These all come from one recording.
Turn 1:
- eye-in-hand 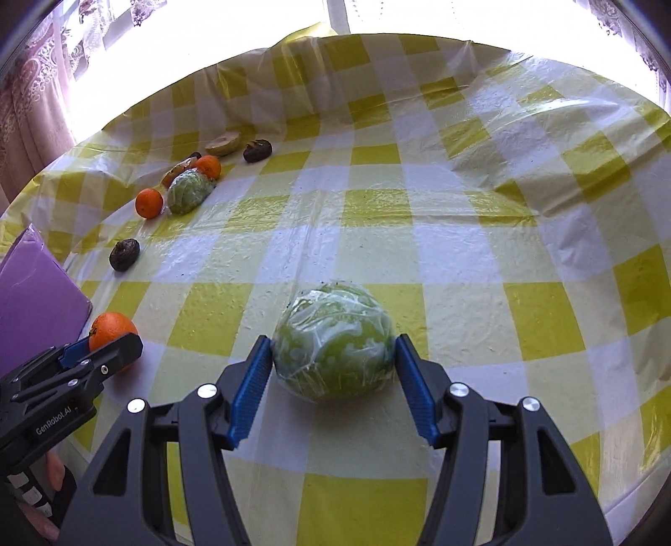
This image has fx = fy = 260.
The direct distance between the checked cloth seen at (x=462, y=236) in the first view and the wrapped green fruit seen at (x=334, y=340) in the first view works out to 139 millimeters.
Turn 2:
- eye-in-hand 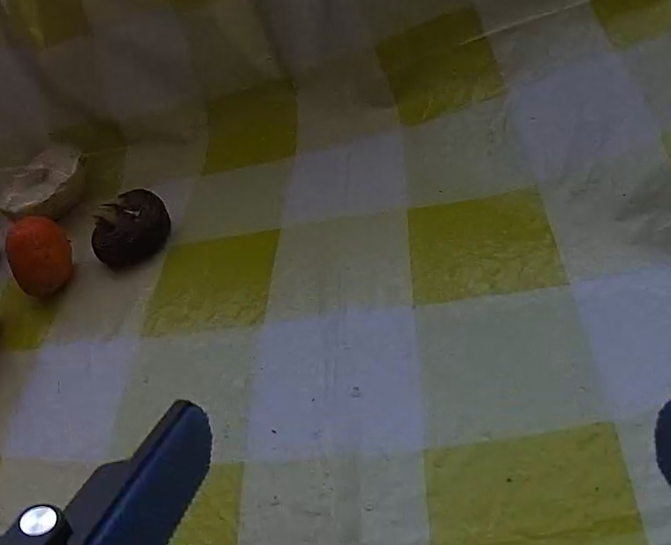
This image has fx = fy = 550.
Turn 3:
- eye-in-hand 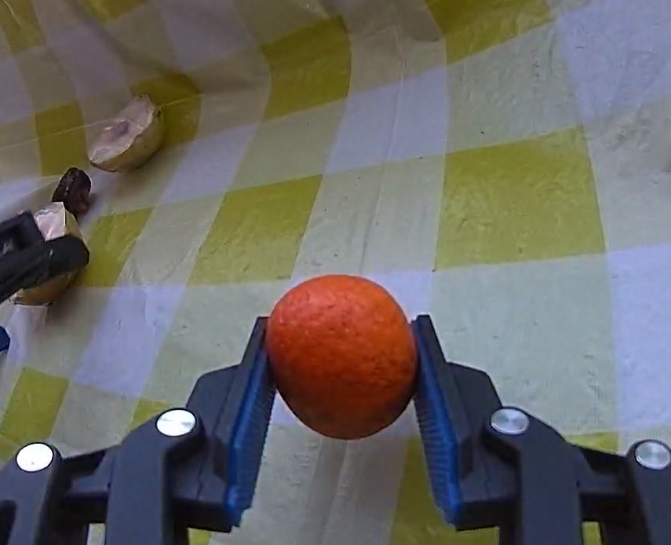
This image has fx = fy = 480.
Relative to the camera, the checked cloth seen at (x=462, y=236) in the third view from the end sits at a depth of 179 millimeters.
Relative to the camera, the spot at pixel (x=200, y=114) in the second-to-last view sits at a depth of 312 millimeters.
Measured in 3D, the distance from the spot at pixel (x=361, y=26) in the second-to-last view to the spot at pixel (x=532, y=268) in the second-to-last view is 162 millimeters.
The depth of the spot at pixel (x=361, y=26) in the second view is 269 millimeters.
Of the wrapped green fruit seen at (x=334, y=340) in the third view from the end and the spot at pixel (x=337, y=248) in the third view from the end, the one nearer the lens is the wrapped green fruit seen at (x=334, y=340) in the third view from the end.
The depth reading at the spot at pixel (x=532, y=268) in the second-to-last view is 191 millimeters.
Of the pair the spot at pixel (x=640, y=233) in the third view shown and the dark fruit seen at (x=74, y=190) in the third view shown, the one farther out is the dark fruit seen at (x=74, y=190) in the third view shown.
